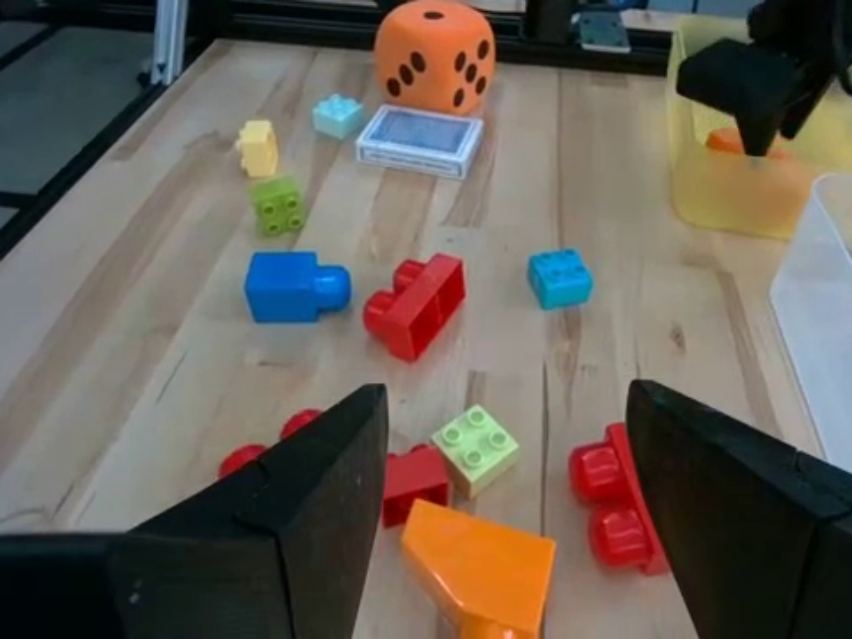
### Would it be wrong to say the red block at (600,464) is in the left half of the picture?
yes

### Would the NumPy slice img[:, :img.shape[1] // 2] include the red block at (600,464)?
no

